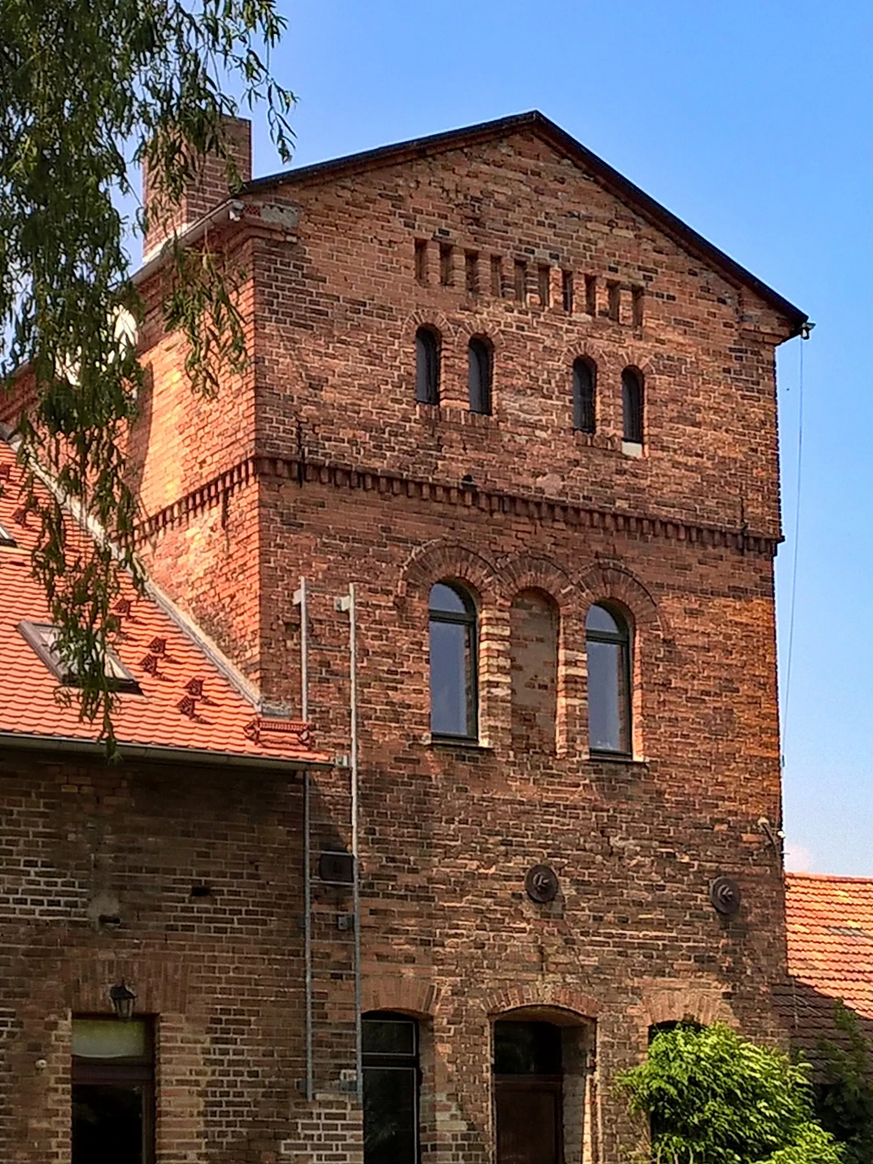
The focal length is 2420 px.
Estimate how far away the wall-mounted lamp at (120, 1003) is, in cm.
1887.5
